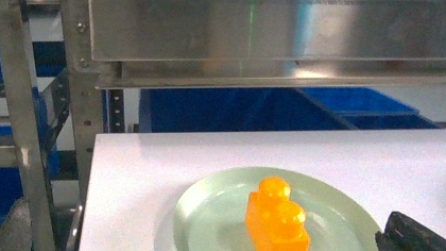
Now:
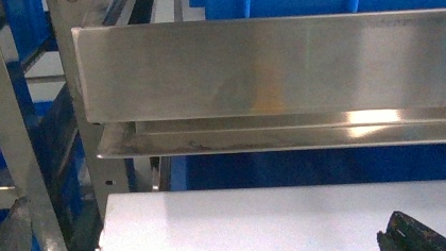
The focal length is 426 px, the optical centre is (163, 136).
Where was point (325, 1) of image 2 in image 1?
out of view
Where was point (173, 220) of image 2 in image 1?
[145, 147]
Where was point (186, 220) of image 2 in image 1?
[154, 147]
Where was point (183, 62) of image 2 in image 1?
[158, 19]
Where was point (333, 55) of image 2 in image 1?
[250, 20]
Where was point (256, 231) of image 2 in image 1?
[204, 153]
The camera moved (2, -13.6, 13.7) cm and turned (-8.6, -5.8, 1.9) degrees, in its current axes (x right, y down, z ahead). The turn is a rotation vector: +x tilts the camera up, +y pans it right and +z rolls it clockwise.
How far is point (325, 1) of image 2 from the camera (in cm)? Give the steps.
In image 1: out of view, so can't triangulate
Depth ≈ 26.1 cm
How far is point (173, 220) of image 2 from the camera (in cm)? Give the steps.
In image 1: (145, 147)
Lens distortion: small
Corrected for the turn = (145, 147) rotated by (8.6, 5.8, -1.9) degrees = (188, 83)
Disparity in y = 83 − 220 = -137 px
Pixels from centre = 83 − 136 = -53 px
Depth = (focal length × move down − pixels from centre × move ahead) ÷ disparity = (426 × (-13.6) − (-53) × 13.7) ÷ (-137) = (-5793.6 − (-726.1)) ÷ (-137) = -5067.5 ÷ (-137) = 37.0 cm
